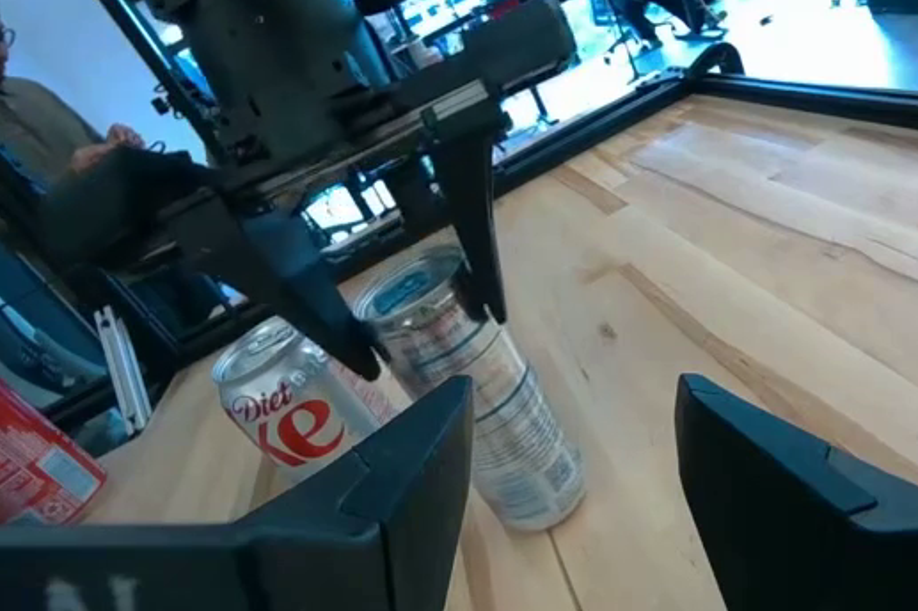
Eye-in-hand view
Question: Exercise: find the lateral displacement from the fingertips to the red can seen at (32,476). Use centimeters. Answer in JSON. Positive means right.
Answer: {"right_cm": -33}

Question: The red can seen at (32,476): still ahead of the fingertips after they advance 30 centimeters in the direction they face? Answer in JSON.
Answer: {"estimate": false}

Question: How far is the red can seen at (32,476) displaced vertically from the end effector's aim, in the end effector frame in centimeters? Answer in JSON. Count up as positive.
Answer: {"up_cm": -17}

